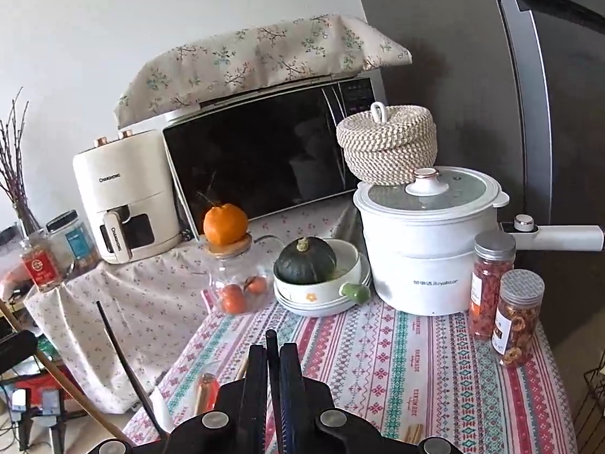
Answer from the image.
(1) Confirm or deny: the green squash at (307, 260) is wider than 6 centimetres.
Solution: Yes
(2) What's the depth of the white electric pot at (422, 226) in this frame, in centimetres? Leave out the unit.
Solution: 39.0
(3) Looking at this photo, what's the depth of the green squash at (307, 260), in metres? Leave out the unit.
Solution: 0.534
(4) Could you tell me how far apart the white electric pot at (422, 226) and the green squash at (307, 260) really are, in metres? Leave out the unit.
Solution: 0.200
